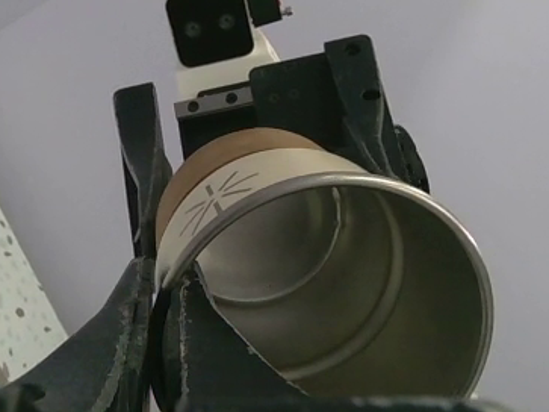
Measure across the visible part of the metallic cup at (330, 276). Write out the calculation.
Physical span ≈ 9.2 cm
Endpoints: (162, 201), (487, 346)
Span in the image = sqrt((487 - 162)^2 + (346 - 201)^2) = 356 px
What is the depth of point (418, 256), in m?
0.15
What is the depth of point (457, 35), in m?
0.81
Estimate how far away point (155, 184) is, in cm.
22.4
